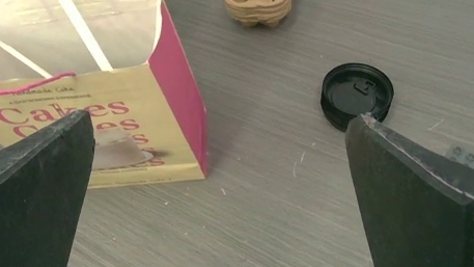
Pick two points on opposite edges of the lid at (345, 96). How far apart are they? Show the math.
Actual span ≈ 9.9 cm
Opposite edges: (320, 103), (392, 85)
Span in the image = √((392 - 320)² + (103 - 85)²) = 74 px
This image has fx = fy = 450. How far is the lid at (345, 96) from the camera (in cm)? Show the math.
Distance = focal length × actual span / span in the image = 450 × 9.9 / 74 = 60.2 cm
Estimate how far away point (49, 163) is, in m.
0.11
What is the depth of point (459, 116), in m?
0.60
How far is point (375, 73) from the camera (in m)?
0.61
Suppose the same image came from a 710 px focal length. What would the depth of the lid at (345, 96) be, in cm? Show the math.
Distance = focal length × actual span / span in the image = 710 × 9.9 / 74 = 95.0 cm
